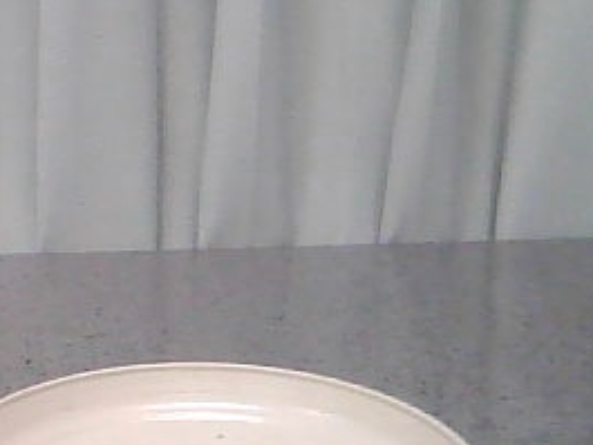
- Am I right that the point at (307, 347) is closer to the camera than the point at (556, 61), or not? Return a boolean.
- true
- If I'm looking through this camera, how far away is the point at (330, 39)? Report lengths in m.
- 0.790 meters
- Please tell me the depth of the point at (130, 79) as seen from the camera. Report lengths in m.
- 0.758 meters
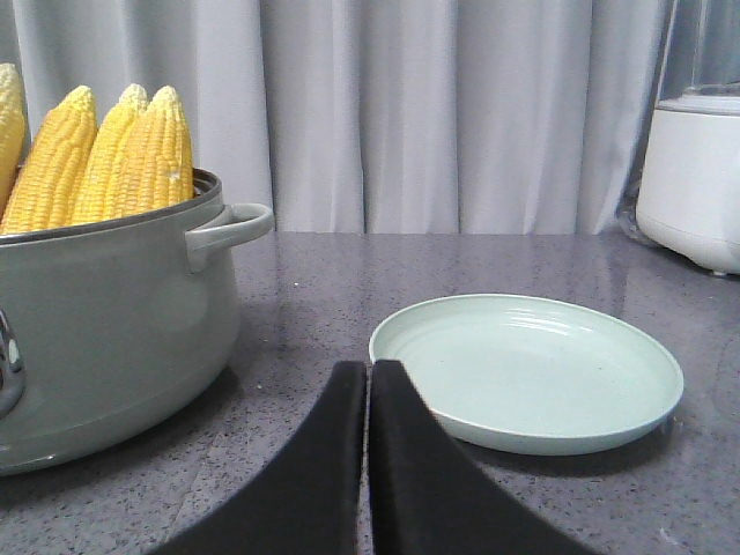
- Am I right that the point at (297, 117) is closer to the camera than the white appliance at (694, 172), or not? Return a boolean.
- false
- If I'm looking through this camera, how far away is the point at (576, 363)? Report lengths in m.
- 0.412 meters
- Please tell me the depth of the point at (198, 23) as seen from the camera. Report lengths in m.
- 0.711 meters
